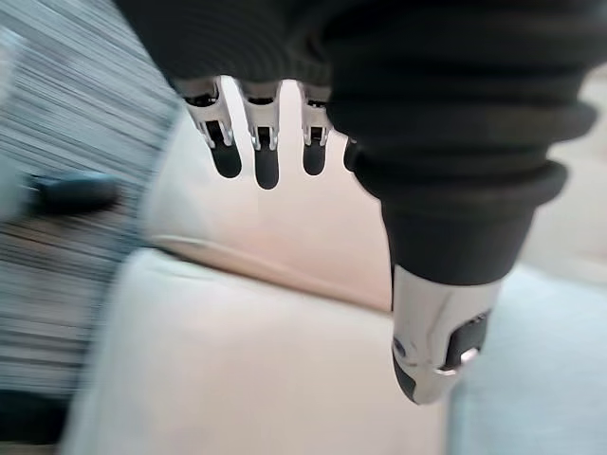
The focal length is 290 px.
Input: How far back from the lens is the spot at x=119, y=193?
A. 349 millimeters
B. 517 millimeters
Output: B.
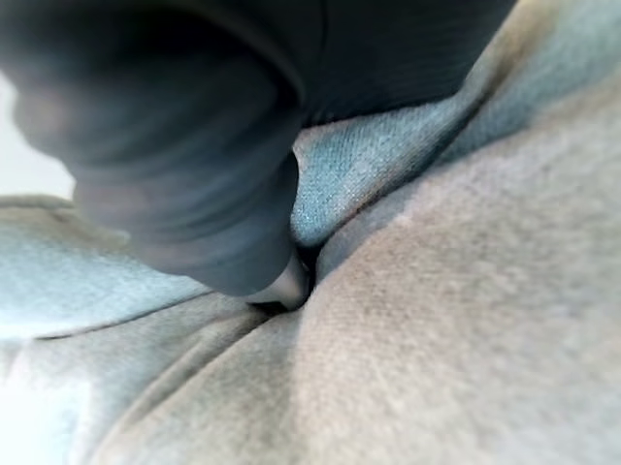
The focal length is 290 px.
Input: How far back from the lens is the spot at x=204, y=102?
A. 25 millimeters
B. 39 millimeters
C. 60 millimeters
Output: B.
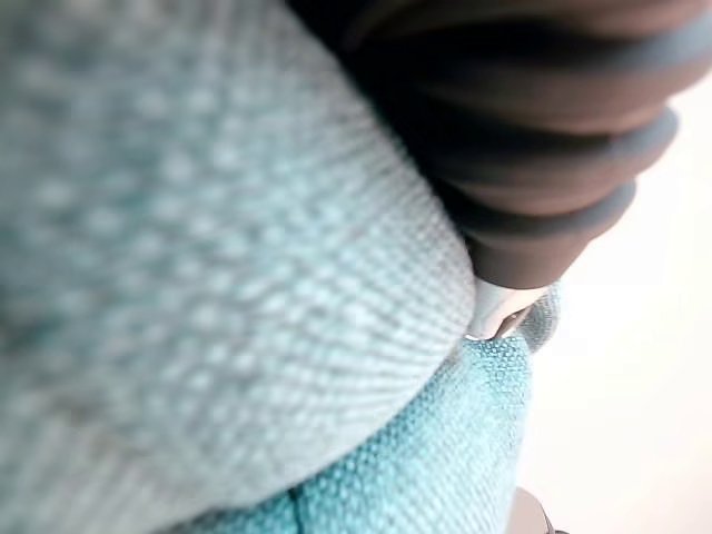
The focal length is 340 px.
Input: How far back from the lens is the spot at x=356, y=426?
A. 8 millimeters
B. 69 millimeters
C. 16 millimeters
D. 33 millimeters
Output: B.
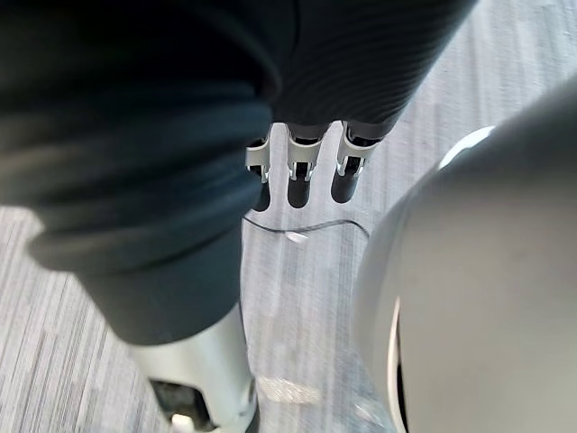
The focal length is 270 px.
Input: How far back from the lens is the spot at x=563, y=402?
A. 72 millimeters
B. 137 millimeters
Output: A.
